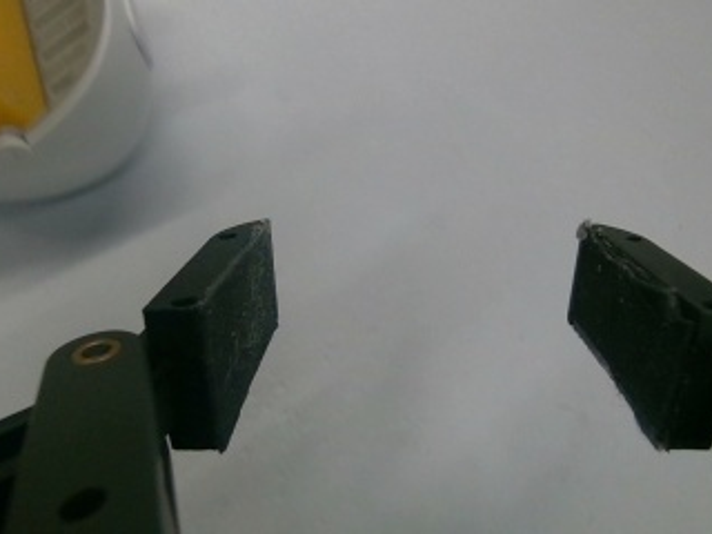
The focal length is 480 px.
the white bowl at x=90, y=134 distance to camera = 15 centimetres
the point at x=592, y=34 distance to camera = 27 centimetres
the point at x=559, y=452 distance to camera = 16 centimetres
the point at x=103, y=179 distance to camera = 20 centimetres
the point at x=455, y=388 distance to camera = 17 centimetres
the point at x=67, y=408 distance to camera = 7 centimetres
